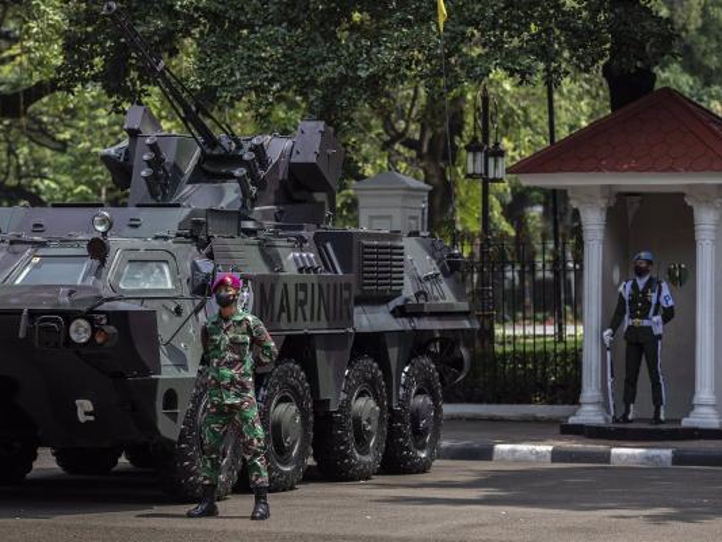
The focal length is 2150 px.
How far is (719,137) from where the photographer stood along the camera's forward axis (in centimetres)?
2227

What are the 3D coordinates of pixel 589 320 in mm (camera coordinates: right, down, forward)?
(2459, 531, 23104)

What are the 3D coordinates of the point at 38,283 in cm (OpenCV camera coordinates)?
(-232, 9, 1544)

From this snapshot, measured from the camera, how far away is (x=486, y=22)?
77.6 feet

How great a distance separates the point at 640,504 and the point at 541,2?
938 cm

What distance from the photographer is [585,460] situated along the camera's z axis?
2067 cm

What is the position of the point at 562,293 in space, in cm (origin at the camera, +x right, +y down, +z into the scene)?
(274, 30, 2917)

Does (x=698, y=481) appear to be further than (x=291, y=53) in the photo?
No

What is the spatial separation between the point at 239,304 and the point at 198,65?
9.60 meters

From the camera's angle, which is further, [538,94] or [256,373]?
[538,94]

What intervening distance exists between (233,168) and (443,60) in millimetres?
4567

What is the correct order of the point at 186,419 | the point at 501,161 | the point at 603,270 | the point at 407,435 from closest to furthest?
the point at 186,419, the point at 407,435, the point at 603,270, the point at 501,161

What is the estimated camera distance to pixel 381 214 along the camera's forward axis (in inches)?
1045

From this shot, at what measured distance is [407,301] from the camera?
63.0 ft

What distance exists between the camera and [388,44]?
78.0 feet

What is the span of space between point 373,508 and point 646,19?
34.1 ft

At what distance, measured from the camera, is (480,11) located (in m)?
23.7

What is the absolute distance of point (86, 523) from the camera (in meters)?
14.2

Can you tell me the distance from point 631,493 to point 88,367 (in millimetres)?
4402

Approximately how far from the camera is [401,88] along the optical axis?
124 feet

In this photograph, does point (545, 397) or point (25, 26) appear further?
point (25, 26)

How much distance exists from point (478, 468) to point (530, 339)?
8801mm

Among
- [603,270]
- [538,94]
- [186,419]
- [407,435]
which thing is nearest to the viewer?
[186,419]
